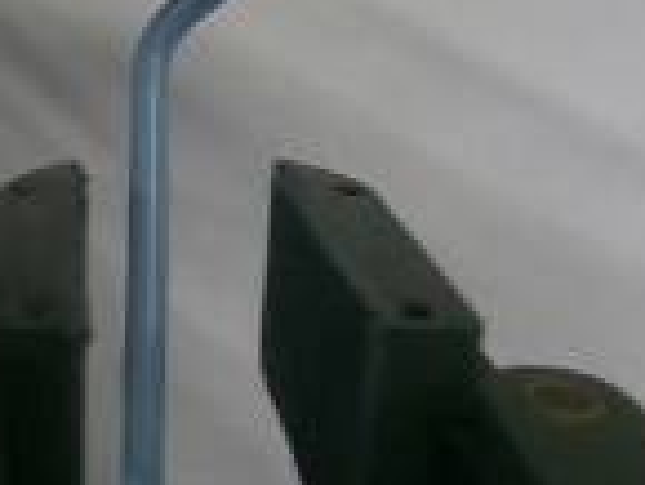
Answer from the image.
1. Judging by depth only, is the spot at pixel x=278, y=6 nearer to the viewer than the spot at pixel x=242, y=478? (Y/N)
N
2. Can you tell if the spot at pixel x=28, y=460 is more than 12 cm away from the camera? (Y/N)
N
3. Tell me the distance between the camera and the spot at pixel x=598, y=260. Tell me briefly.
Somewhere near 15.6 cm.
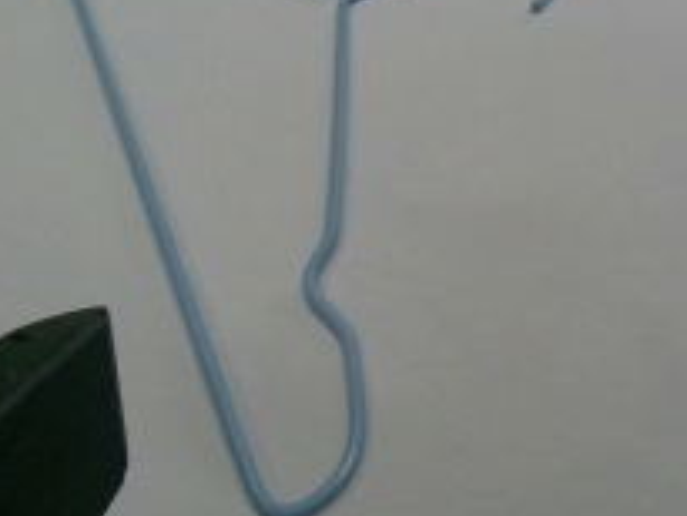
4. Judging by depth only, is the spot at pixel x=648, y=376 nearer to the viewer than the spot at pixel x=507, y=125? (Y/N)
Y
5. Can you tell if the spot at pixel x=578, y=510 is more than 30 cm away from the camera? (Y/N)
N
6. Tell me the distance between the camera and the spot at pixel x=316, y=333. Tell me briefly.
Somewhere near 21.6 cm.
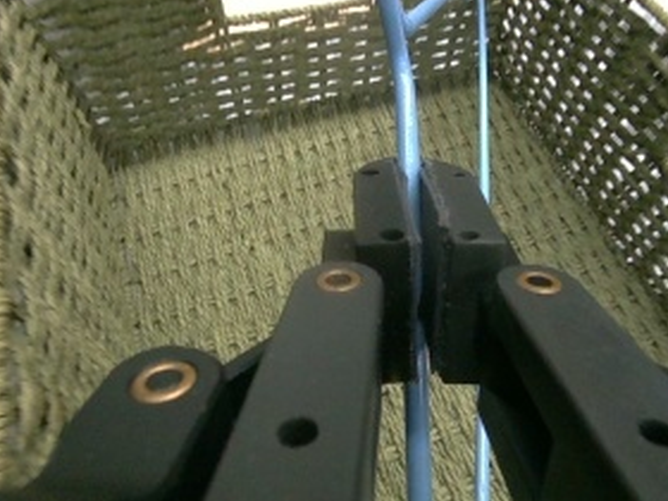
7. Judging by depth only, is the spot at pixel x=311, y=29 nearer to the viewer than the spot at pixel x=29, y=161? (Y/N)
N
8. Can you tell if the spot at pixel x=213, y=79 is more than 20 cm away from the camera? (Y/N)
Y
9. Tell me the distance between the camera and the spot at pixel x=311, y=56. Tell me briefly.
Somewhere near 30.6 cm.
